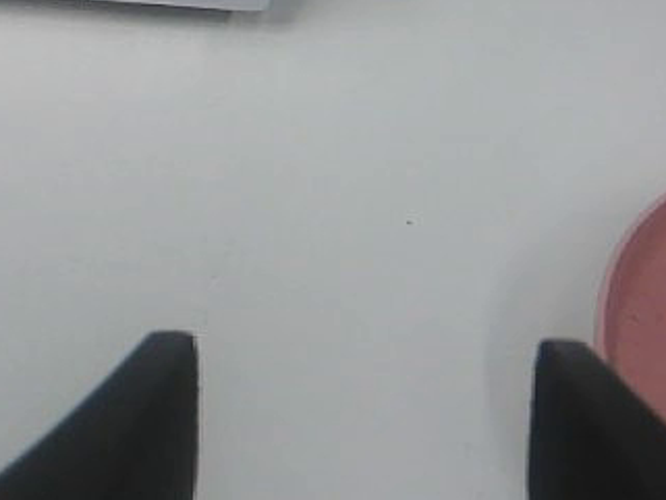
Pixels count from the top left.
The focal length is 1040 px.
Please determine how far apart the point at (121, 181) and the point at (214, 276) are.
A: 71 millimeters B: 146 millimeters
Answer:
A
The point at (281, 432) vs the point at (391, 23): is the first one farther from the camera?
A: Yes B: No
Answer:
B
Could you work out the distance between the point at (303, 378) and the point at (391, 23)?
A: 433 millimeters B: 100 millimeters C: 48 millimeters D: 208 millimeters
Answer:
D
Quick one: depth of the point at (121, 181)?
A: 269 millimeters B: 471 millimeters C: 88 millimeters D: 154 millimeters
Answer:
B
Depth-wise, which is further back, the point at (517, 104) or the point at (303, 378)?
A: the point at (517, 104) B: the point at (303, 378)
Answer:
A
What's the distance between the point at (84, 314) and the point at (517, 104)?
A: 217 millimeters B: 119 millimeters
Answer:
A
